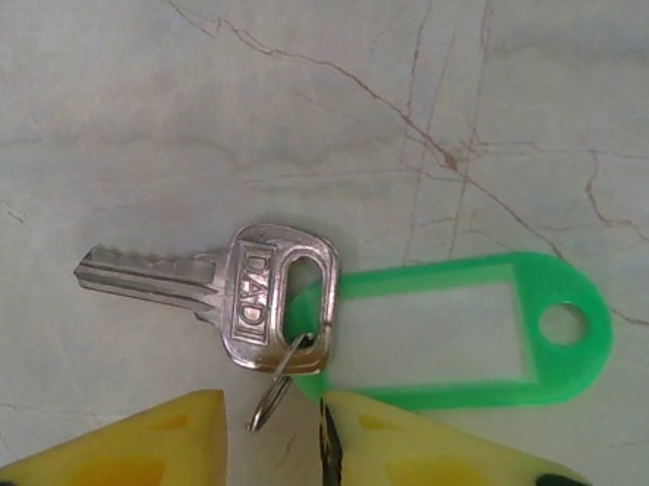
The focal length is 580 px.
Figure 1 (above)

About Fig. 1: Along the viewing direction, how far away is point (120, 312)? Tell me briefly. Maybe 4.2 inches.
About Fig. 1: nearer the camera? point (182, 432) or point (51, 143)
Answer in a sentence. Point (182, 432) is nearer.
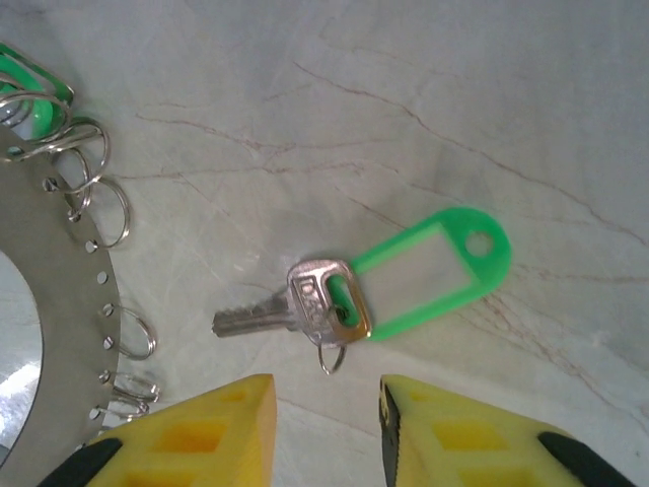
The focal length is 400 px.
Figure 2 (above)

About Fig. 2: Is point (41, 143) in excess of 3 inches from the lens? Yes.
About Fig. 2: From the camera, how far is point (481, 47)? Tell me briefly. About 3.1 inches.
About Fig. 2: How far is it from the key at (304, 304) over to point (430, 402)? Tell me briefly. approx 1.9 inches
